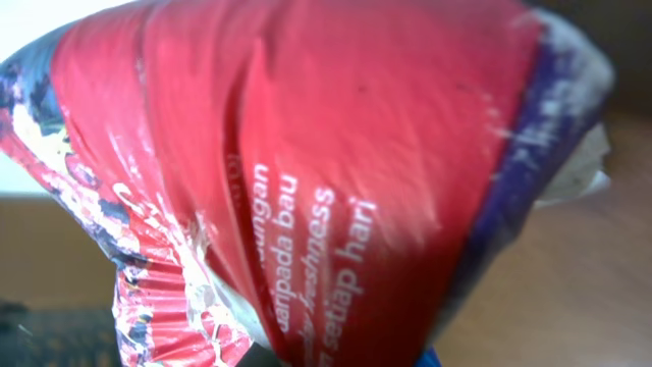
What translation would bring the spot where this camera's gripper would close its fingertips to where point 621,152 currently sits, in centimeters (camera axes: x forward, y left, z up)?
(6.8, -14.9, 5.0)

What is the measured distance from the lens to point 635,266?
15.6 cm

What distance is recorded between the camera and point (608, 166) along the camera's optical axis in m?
0.166

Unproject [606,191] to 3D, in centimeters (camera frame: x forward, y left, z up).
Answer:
(16.6, -14.4, -0.5)

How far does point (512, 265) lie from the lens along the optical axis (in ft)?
0.652

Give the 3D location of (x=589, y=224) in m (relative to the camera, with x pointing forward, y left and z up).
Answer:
(0.171, -0.139, -0.022)

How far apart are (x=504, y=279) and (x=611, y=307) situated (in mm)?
51

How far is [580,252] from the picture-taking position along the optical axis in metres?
0.173

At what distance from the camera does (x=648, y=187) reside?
0.507ft

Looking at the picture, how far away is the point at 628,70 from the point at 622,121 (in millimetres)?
25

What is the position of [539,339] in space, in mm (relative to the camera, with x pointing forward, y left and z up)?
(184, -122, -89)

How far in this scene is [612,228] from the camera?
0.163 metres

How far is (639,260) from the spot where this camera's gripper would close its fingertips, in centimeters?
16.2

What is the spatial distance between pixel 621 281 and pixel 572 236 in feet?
0.093

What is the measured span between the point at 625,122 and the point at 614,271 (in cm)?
7.4

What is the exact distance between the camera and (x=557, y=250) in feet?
0.594

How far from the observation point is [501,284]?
0.203 m

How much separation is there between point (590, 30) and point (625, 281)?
0.432ft

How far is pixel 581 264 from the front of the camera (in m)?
0.172
